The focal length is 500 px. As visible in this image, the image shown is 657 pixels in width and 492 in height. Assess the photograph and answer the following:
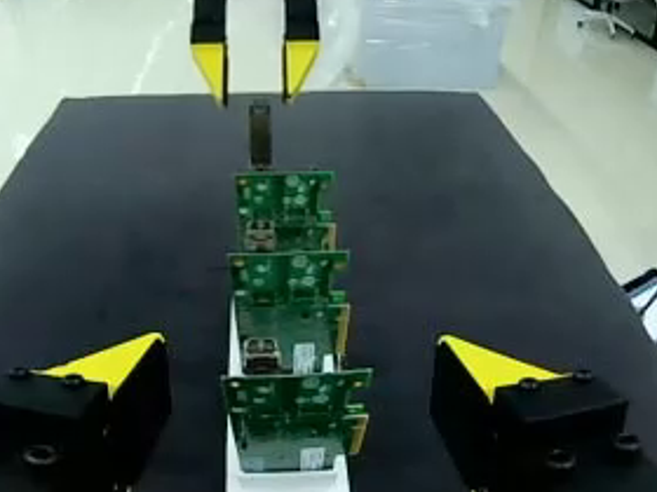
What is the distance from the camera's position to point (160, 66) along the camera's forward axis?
8.466 feet

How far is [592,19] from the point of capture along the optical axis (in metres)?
4.083

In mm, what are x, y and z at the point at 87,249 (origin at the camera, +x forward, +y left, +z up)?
(457, 241, -11)

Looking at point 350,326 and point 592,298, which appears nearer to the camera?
point 350,326

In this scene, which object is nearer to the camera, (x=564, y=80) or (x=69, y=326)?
(x=69, y=326)

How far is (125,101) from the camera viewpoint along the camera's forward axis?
69.3cm

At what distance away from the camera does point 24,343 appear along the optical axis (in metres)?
0.365

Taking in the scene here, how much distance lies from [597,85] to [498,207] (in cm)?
298.9

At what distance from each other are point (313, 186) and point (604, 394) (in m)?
0.264

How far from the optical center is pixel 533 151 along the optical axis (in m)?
2.156

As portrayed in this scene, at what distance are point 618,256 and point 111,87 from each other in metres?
2.537

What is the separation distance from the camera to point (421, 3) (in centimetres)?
217.7

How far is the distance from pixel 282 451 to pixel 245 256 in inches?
4.42

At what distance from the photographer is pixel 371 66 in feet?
7.702

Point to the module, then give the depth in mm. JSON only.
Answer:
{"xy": [261, 141], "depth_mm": 308}

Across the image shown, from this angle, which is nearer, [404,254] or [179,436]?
[179,436]

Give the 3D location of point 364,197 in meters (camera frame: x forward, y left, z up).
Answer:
(0.554, -0.041, 0.054)

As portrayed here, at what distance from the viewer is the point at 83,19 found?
3189 millimetres
